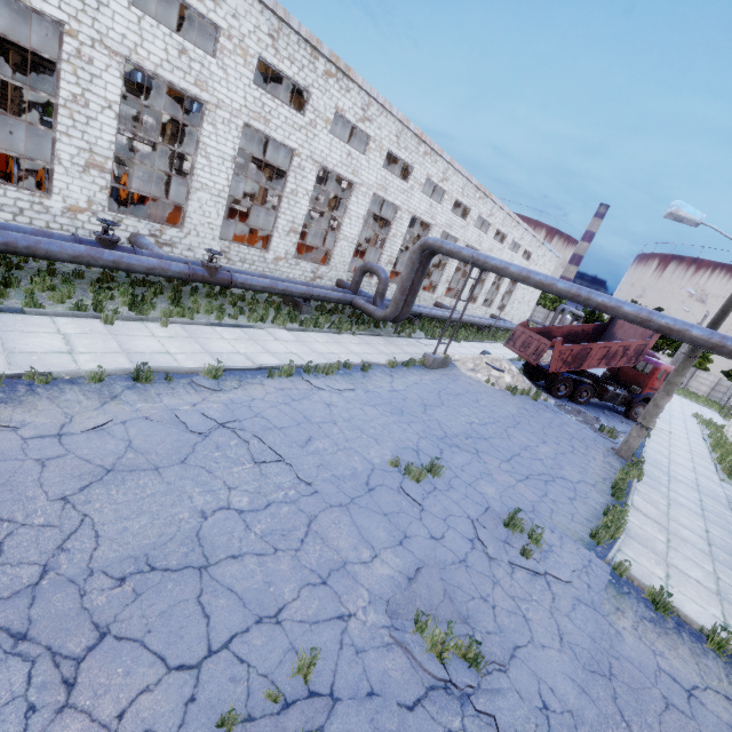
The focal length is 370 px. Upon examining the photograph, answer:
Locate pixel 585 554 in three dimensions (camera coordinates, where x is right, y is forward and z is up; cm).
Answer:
(461, 770, -396)

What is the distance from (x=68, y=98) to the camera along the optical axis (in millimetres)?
11961

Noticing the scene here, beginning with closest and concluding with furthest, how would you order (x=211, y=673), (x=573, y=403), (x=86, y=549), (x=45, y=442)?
1. (x=211, y=673)
2. (x=86, y=549)
3. (x=45, y=442)
4. (x=573, y=403)

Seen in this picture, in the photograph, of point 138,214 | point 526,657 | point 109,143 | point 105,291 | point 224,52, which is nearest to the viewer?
point 526,657

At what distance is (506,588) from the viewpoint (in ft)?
19.8

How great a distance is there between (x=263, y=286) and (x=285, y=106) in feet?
28.7

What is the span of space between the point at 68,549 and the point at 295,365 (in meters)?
6.79

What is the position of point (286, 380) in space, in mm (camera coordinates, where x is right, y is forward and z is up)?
(-2233, 10281, -402)

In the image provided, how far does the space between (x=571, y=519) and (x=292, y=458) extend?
6.85 m

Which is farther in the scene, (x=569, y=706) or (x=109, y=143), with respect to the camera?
(x=109, y=143)

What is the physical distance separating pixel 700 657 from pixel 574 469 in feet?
19.4

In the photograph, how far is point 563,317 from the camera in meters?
52.8

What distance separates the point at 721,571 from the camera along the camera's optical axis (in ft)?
29.8

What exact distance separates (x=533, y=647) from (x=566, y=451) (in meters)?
9.29

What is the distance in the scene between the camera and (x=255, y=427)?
769 cm

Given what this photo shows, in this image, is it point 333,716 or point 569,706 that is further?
point 569,706

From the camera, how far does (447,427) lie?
11.3 meters

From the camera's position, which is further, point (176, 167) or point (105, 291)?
point (176, 167)

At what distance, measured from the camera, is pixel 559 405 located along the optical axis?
1880cm

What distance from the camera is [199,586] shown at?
14.2 feet

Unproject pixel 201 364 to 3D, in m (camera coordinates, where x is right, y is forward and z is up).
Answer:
(-4.21, 9.38, 0.04)

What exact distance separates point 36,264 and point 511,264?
16304 millimetres

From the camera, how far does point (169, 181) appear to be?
30.8 meters
